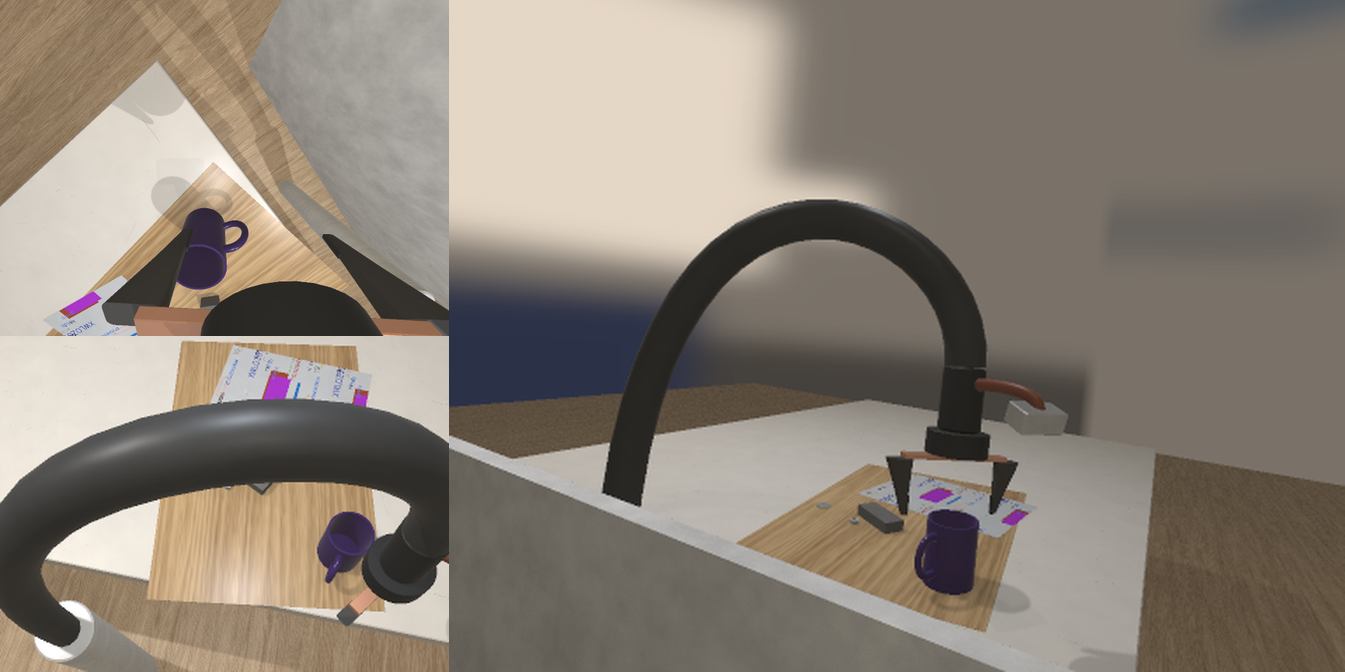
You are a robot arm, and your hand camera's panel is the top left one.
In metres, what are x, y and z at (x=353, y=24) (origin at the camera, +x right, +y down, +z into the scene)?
(0.208, -0.233, 0.262)

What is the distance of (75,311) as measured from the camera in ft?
1.056

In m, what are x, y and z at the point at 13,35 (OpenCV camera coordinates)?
(-0.925, -0.580, 0.694)

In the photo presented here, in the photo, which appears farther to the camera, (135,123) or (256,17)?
(256,17)

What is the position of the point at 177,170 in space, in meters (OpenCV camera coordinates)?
(-0.075, 0.004, 0.252)

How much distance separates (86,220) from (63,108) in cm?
84.5

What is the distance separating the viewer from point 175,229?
0.279 metres

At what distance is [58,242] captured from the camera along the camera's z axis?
279 mm

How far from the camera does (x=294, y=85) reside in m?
0.525

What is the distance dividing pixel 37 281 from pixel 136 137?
13.72 inches

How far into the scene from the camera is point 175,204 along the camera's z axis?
0.875ft

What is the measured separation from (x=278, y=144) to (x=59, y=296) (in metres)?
0.902

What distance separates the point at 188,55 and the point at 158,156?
703mm

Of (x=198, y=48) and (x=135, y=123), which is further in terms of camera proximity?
(x=198, y=48)

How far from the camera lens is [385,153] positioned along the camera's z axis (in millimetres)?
381

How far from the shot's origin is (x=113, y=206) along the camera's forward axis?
0.264 metres

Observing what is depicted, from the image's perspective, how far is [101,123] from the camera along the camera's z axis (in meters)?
0.230

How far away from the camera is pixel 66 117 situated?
0.789 m

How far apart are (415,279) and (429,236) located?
45.8cm

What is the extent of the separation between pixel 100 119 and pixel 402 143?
0.541 metres
